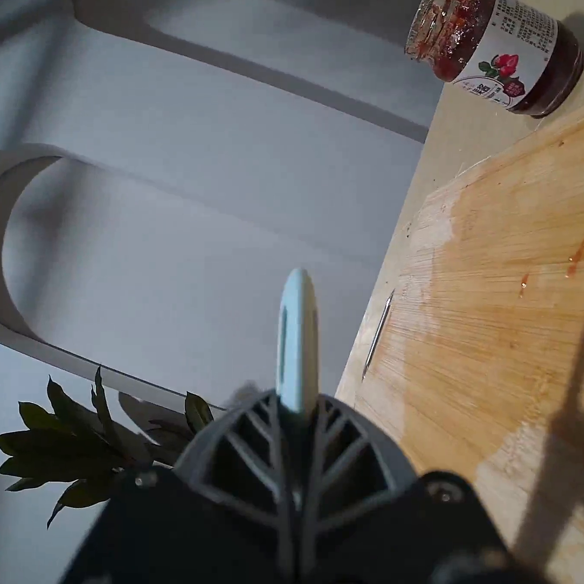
Hey, how wide's the jam jar? Give it in metres. Reply in plain English.

My estimate is 0.053 m.

